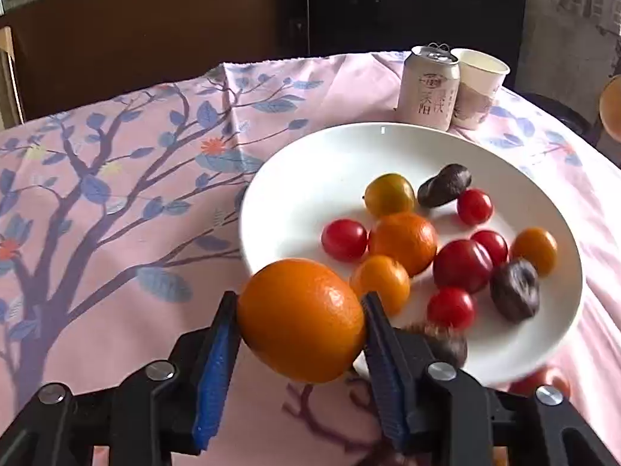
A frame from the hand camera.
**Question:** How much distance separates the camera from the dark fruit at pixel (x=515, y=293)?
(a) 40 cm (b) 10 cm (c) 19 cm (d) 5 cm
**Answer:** (c) 19 cm

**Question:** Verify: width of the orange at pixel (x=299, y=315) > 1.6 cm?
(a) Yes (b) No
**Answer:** (a) Yes

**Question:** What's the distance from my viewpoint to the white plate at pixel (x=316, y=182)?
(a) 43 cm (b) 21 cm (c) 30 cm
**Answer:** (c) 30 cm

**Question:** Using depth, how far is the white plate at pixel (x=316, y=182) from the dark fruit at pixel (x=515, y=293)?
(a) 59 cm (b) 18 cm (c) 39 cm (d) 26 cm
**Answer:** (b) 18 cm

